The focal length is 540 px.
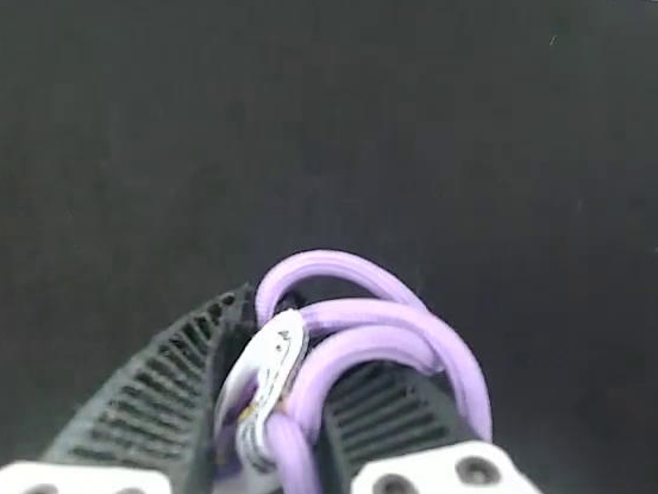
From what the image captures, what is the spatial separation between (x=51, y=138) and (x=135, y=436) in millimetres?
224

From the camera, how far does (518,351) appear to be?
247mm

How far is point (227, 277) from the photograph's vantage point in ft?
0.809

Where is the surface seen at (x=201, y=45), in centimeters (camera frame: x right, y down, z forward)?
(-7.0, -11.0, 28.9)

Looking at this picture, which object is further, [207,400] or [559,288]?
[559,288]

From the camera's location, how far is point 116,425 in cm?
8.7

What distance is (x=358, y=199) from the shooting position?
26.6 cm

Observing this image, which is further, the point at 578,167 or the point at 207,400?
the point at 578,167

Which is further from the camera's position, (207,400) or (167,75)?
(167,75)

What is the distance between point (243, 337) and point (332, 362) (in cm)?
2.6

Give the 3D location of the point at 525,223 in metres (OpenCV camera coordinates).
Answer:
(0.097, -0.012, 0.269)

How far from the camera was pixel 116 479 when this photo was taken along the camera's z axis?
7.4cm

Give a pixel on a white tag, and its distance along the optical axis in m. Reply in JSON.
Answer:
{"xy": [263, 385], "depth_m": 0.100}

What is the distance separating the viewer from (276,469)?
9.7cm

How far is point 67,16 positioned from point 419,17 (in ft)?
0.648

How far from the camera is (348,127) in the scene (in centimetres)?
27.9

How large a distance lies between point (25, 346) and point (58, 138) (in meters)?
0.103

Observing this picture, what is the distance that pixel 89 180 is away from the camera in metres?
0.257
